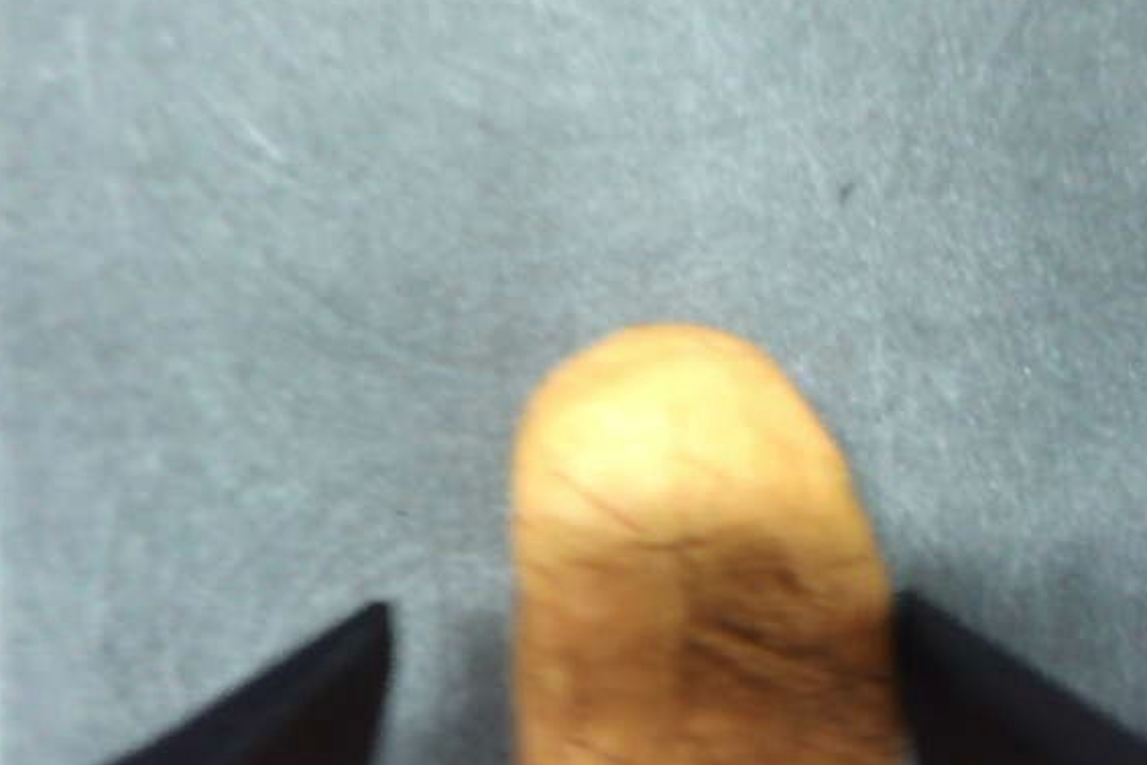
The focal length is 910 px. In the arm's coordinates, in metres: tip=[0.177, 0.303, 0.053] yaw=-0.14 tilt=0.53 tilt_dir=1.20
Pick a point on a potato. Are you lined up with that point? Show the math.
Potato: at (694, 615)
Where the gripper would land: (647, 628)
Offset right in the image ≈ 0.004 m
Offset up in the image ≈ 0.003 m
Image right, in the arm's axes = (cos(yaw), sin(yaw)) = (cos(-0.14), sin(-0.14)) = (0.990, -0.140)
Image up, in the arm's axes = (-sin(yaw), cos(yaw)) = (0.140, 0.990)
Move = offset right × image right + offset up × image up = 0.004 × (0.990, -0.140) + 0.003 × (0.140, 0.990) = (0.004, 0.002) m
Goal = tip + move = (0.177, 0.303) + (0.004, 0.002) = (0.181, 0.305) m
Length of the move = √(0.004² + 0.002²) = 0.004 m
Lined up (within 0.02 m)? 0.004 < 0.02, so yes
